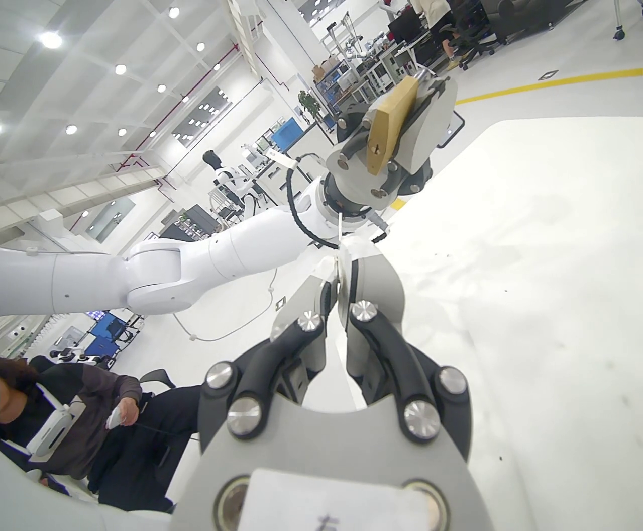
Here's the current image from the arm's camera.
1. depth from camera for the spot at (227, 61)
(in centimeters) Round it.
It's 507 cm away.
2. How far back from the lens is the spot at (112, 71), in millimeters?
I'd say 3106 mm.
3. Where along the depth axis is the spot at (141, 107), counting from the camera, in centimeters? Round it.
About 426 cm.
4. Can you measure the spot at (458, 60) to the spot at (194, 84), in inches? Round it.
It comes to 205 in.
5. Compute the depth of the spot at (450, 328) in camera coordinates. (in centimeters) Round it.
Close to 32 cm.
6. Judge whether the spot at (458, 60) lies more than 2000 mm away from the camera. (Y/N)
Y
